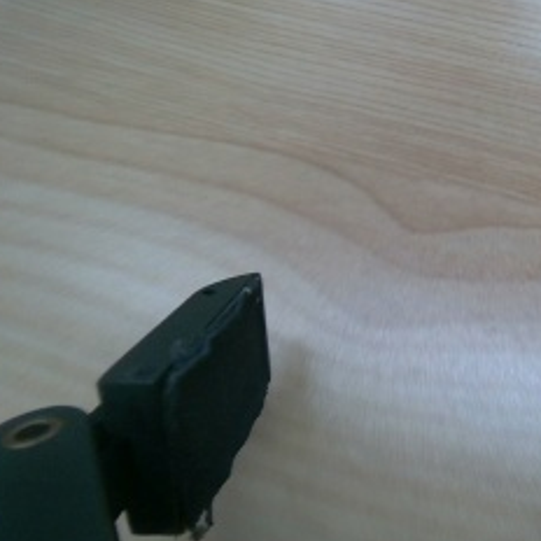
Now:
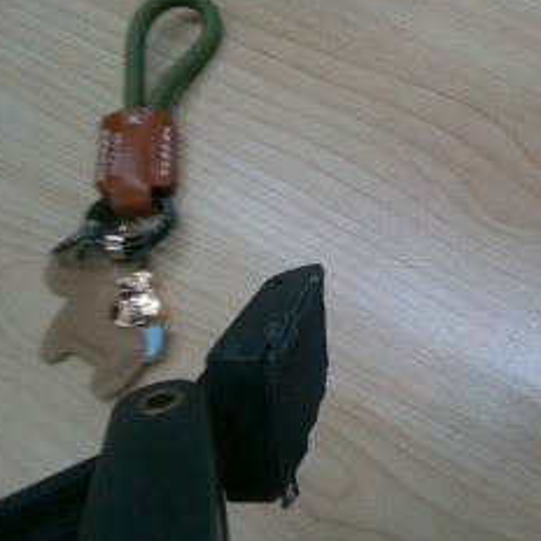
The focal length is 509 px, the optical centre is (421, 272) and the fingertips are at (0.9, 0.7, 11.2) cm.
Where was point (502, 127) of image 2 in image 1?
[349, 180]
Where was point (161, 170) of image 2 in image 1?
out of view
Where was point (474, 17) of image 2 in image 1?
[290, 37]
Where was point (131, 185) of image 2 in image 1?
out of view
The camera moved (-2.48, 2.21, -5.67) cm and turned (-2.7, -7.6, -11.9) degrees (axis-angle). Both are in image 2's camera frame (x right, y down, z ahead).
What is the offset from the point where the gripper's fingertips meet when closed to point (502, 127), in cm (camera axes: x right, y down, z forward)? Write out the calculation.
Match in image 1: (349, 180)
Lens distortion: small
Without the rotation = (349, 180) rotated by (2.7, 7.6, 11.9) degrees = (439, 150)
Shift in x = 439 − 502 = -63 px
Pixels from centre = 439 − 421 = 18 px
Depth = (focal length × move right − pixels from centre × move ahead) / shift = (509 × (-2.48) − 18 × (-5.67)) / (-63) = (-1262.32 − (-102.06)) / (-63) = -1160.26 / (-63) = 18.4 cm
Right of the camera = (x − centre x) × depth / focal length = (502 − 421) × 18.4 / 509 = 2.9 cm
Down from the camera = (y − centre y) × depth / focal length = (127 − 272) × 18.4 / 509 = -5.2 cm
Offset = (right, down, depth) − fingertips = (2.9, -5.2, 18.4) − (0.9, 0.7, 11.2) = (2.0, -5.9, 7.2) cm
Is that point where the fingertips would close? no
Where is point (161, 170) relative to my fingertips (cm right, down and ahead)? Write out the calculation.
Match in image 1: out of view, so can't triangulate
Depth ≈ 17.5 cm
Right of the camera = (x − centre x) × depth / focal length = (161 − 421) × 17.5 / 509 = -8.9 cm
Down from the camera = (y − centre y) × depth / focal length = (170 − 272) × 17.5 / 509 = -3.5 cm
Offset = (right, down, depth) − fingertips = (-8.9, -3.5, 17.5) − (0.9, 0.7, 11.2) = (-9.8, -4.2, 6.3) cm
Is that point where the fingertips would close? no
